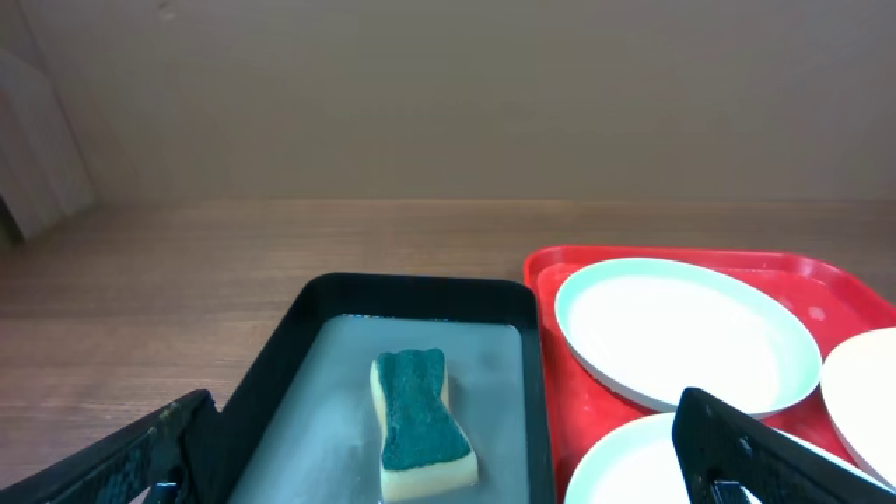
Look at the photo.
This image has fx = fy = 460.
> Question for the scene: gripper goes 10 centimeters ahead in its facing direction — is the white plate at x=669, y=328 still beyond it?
yes
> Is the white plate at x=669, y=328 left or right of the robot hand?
right
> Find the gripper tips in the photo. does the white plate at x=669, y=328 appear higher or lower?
higher
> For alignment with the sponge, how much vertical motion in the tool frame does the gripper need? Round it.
14 centimeters down
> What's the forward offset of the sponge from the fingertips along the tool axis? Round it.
10 centimeters
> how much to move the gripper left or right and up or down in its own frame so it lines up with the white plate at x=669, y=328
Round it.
18 centimeters right and 15 centimeters down
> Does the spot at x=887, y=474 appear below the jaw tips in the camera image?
yes
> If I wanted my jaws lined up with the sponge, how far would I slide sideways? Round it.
1 centimeter left
